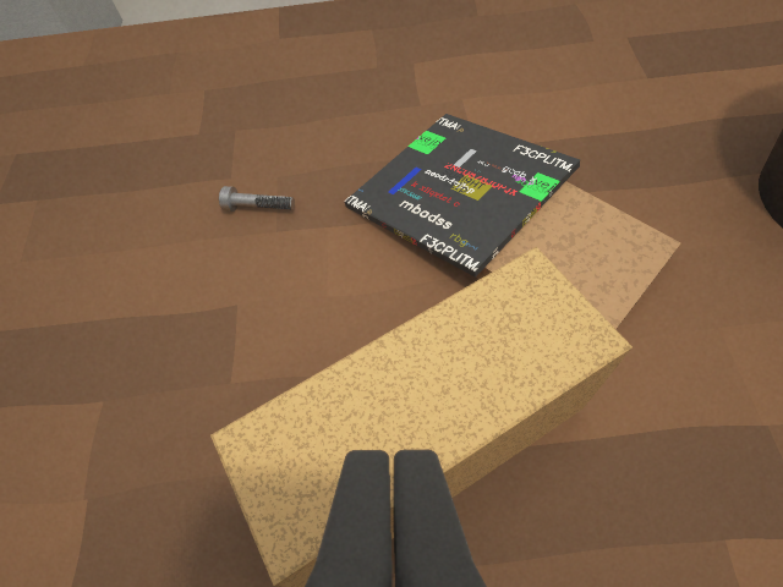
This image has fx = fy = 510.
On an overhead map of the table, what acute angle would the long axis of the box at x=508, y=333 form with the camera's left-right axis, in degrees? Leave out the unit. 31
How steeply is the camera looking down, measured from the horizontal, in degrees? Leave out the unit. 59
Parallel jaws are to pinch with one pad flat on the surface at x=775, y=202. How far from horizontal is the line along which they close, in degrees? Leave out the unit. 9
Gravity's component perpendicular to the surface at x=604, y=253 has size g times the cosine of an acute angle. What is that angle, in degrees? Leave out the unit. 0
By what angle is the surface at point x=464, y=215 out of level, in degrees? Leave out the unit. 10
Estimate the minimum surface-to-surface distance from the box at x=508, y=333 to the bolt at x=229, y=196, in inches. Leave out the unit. 3.9
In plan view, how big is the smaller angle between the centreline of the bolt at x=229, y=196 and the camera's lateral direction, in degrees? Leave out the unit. 8
